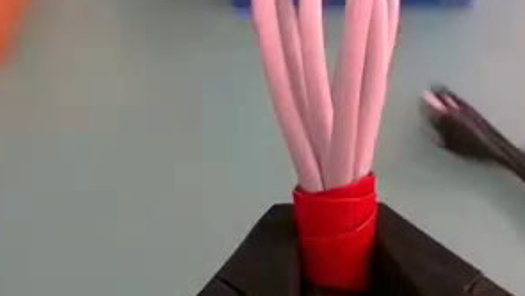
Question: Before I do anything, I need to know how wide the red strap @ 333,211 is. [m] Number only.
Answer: 0.012

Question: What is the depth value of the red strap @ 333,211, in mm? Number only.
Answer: 87

